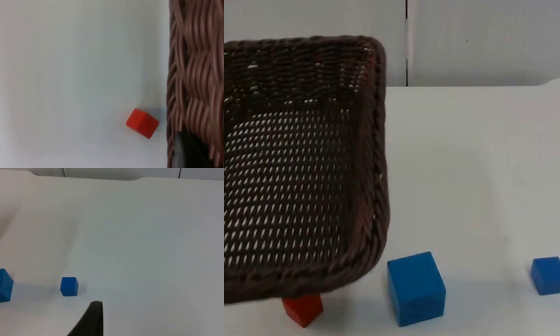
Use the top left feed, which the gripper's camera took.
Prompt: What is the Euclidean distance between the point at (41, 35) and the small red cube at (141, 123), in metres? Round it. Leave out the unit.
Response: 0.18

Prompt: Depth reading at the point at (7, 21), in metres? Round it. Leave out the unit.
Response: 0.25

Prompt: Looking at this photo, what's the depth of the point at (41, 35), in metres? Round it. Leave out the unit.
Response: 0.26

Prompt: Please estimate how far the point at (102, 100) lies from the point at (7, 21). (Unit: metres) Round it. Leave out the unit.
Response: 0.15

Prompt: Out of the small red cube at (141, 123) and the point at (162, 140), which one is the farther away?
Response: point at (162, 140)

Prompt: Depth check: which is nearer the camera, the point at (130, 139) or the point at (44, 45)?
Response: point at (44, 45)

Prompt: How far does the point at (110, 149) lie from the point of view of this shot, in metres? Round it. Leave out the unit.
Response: 0.32

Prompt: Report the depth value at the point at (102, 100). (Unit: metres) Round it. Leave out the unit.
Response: 0.31

